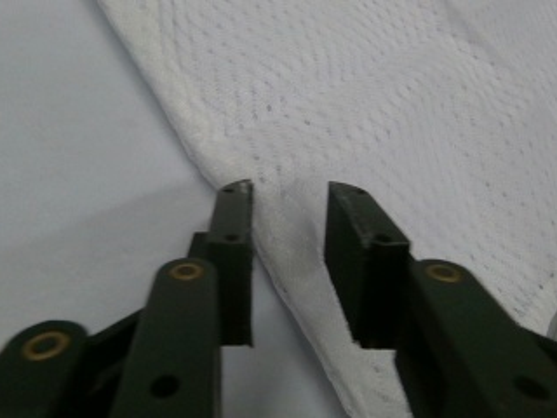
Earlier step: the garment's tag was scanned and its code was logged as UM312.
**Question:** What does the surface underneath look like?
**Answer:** It is a plain, smooth, pale surface that looks white or light grey.

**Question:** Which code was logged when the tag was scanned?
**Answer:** The code logged from the tag was UM312.

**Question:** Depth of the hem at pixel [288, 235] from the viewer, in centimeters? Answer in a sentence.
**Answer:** The hem at pixel [288, 235] sits 10.2 centimetres from the camera.

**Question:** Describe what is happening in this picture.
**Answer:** A dark two-fingered gripper is held open over the edge of a piece of white fabric. The fabric lies on a plain pale surface, and its edge runs diagonally between the two fingers.

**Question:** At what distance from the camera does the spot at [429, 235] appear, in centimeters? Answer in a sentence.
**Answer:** The spot at [429, 235] sits 12.6 centimetres from the camera.

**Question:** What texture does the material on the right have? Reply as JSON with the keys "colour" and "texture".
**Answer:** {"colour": "white", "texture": "mesh-like, with rows of small holes"}

